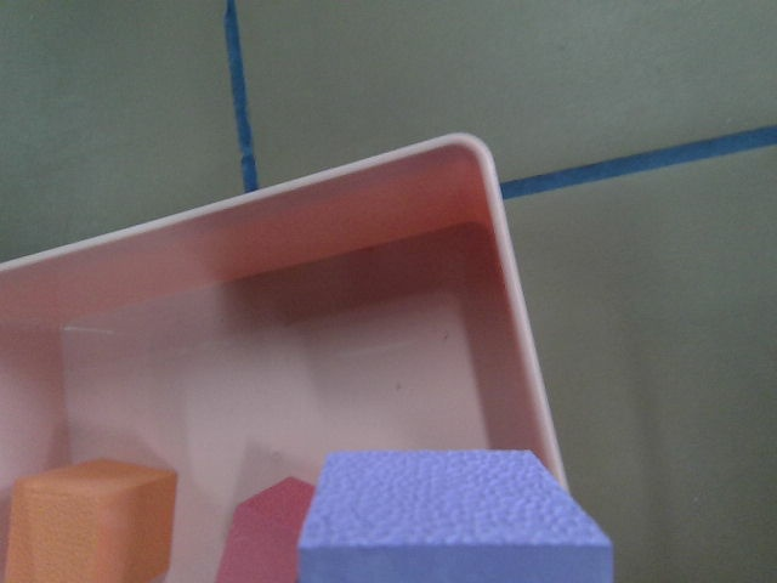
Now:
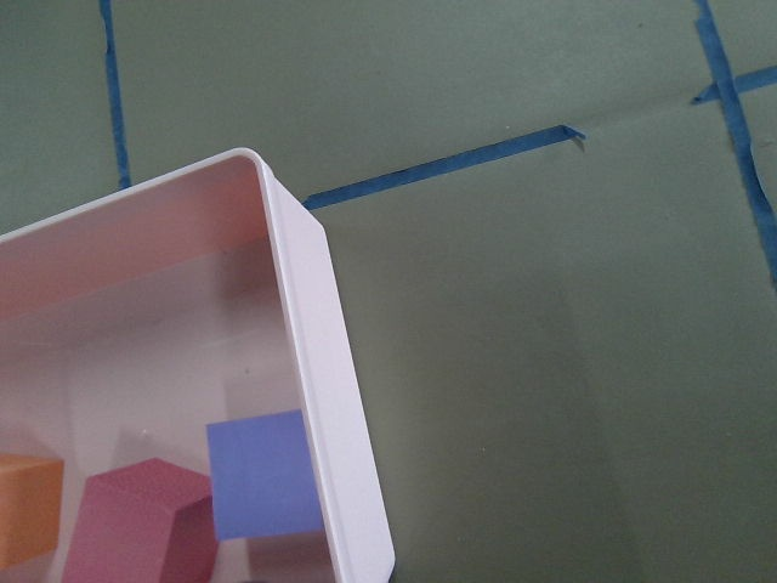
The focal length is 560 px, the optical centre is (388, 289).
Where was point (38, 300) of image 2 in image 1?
[152, 292]
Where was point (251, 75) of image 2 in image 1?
[405, 44]
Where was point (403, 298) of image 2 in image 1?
[591, 314]
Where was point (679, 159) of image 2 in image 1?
out of view
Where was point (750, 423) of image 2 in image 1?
out of view
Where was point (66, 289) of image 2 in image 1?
[186, 282]
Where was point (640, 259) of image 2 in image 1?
out of view
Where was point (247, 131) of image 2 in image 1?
[399, 110]
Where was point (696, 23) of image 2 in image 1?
out of view
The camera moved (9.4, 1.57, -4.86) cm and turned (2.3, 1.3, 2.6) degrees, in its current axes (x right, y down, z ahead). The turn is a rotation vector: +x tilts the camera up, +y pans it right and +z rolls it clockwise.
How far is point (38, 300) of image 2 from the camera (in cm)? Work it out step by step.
In image 1: (152, 292)
Lens distortion: small
With the camera's turn undone = (152, 292) rotated by (-2.3, -1.3, -2.6) degrees = (137, 326)
Shift in x = 137 - 38 = 99 px
Pixels from centre = 137 - 388 = -251 px
Depth = (focal length × move right - pixels from centre × move ahead) / shift = (560 × 9.4 - (-251) × (-4.86)) / 99 = (5264 - 1219.86) / 99 = 4044.14 / 99 = 40.8 cm
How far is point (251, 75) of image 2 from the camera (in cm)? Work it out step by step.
In image 1: (405, 44)
Lens distortion: small
With the camera's turn undone = (405, 44) rotated by (-2.3, -1.3, -2.6) degrees = (382, 70)
Shift in x = 382 - 251 = 131 px
Pixels from centre = 382 - 388 = -6 px
Depth = (focal length × move right - pixels from centre × move ahead) / shift = (560 × 9.4 - (-6) × (-4.86)) / 131 = (5264 - 29.16) / 131 = 5234.84 / 131 = 40.0 cm
